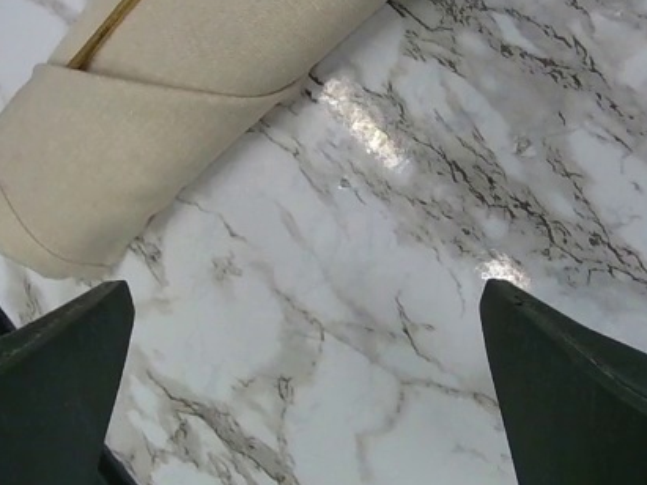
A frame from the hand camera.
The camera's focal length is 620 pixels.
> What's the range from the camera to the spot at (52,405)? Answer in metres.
0.108 metres
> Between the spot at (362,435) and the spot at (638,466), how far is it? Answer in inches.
8.2 inches
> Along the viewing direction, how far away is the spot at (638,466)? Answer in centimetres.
7.6 centimetres
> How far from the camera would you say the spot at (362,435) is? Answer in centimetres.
27.6 centimetres
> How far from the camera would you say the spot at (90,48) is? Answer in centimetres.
25.7 centimetres
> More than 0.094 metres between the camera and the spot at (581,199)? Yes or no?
yes
